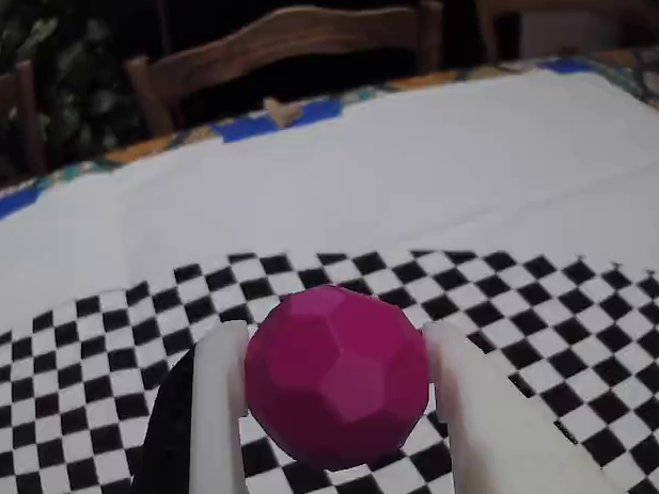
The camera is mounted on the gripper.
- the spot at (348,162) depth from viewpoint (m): 0.505
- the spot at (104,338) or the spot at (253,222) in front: spot at (104,338)
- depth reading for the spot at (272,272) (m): 0.391
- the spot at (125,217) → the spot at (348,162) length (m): 0.199
